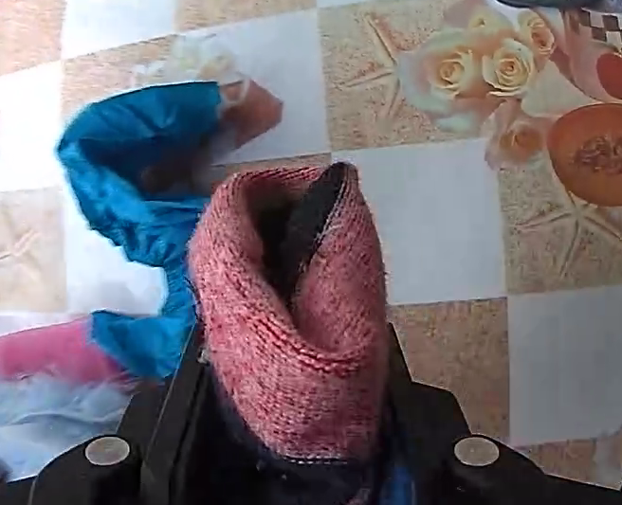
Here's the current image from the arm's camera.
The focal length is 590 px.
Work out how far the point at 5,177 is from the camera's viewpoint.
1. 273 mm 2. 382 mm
1
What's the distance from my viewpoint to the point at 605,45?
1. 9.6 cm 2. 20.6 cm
2
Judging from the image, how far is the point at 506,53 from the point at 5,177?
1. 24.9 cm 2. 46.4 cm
1
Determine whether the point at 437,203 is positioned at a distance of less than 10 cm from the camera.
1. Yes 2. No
2
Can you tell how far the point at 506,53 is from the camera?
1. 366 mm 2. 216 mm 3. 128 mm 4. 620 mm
2
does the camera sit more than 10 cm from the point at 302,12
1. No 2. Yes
2
